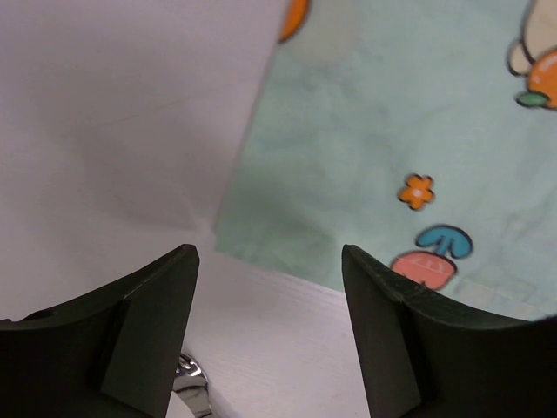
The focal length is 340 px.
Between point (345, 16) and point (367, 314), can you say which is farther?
point (345, 16)

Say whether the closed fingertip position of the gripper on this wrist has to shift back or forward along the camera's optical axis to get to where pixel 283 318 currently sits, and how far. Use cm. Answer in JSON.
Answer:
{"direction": "forward", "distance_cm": 3.0}

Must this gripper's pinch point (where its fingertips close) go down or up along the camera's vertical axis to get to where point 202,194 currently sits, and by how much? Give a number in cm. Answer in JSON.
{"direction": "up", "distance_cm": 2.5}

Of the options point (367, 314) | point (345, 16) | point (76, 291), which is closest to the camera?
point (367, 314)

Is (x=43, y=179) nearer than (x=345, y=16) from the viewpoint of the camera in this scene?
No

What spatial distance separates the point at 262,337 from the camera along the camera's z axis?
18.4 centimetres

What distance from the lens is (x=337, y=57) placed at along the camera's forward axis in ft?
0.434

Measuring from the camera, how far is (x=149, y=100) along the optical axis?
0.456ft

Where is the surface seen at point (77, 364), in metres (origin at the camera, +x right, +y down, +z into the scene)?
(-0.038, 0.028, 0.062)

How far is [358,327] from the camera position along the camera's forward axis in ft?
0.389

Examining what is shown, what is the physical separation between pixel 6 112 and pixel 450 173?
0.191 m

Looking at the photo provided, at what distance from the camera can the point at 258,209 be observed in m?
0.156

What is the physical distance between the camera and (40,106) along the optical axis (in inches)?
5.51

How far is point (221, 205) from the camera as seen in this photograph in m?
0.156

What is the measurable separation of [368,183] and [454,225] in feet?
0.154

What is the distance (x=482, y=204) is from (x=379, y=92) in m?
0.071

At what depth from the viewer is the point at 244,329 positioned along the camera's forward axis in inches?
7.19

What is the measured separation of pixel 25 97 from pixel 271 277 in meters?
0.132

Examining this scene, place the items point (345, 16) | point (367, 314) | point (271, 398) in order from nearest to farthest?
point (367, 314) < point (345, 16) < point (271, 398)

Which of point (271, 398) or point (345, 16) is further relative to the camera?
point (271, 398)

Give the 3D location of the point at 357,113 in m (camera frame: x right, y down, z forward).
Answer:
(0.031, -0.041, 0.140)

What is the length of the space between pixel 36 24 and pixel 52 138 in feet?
0.141

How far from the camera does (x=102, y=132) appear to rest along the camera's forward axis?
0.472 feet

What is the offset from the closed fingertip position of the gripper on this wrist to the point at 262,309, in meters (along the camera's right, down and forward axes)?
(-0.004, 0.034, 0.028)

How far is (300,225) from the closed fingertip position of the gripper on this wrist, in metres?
0.021

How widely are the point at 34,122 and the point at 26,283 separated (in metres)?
0.084

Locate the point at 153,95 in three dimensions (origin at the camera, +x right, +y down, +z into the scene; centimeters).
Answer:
(-5.2, -4.8, 13.8)
